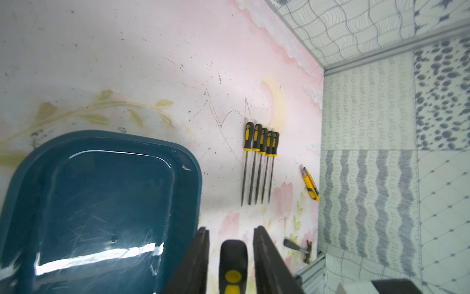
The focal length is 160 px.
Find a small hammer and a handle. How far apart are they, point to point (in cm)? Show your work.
Small hammer: pixel (289, 244), depth ~ 48.1 cm
Handle: pixel (250, 126), depth ~ 37.1 cm
Difference across the image ~ 33.8 cm
Depth difference = 48.1 - 37.1 = 11.0 cm
Distance = sqrt(difference across the image**2 + depth difference**2) = sqrt(33.8**2 + 11.0**2) = 35.5 cm
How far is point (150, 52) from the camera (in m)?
0.249
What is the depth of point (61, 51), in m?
0.187
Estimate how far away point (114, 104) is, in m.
0.218
